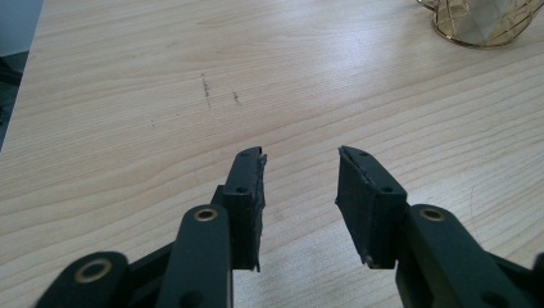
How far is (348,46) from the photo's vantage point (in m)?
0.242

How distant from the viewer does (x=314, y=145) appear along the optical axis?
184mm

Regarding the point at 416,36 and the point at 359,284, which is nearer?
the point at 359,284

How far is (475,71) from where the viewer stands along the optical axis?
21.5cm

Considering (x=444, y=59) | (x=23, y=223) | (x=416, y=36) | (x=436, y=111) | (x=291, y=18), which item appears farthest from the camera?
(x=291, y=18)

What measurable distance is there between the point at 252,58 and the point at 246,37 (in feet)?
0.105

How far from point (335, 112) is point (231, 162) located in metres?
0.082

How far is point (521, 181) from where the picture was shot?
16.0 centimetres

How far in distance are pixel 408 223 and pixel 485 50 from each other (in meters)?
0.237

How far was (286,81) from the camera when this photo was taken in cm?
22.1

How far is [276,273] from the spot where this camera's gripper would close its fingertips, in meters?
0.065

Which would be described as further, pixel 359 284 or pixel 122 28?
pixel 122 28

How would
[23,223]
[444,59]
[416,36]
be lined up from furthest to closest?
[416,36] > [444,59] > [23,223]

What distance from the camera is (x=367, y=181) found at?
80mm

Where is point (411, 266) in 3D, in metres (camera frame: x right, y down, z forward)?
(0.034, 0.028, 0.068)

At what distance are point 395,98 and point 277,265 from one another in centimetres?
14.5

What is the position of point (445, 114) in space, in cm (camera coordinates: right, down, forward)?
(12.0, -2.7, 19.2)

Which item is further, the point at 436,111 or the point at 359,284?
the point at 436,111

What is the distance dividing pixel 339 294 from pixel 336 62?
0.576 feet

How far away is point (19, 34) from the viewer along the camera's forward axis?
112.5cm

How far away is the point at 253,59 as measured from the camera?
24.0 centimetres

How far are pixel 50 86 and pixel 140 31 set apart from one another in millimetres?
96

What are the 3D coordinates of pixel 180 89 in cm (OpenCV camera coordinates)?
(-7.4, -5.2, 22.4)

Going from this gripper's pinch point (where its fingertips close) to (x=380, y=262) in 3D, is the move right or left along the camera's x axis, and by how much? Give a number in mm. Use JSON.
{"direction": "right", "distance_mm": 21}

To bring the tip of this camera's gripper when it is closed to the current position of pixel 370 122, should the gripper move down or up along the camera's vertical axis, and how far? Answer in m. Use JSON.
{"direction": "up", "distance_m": 0.024}

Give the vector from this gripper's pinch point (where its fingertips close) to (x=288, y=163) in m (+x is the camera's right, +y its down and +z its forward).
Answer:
(0.000, 0.004, 0.066)

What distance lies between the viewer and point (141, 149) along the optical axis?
0.627 ft
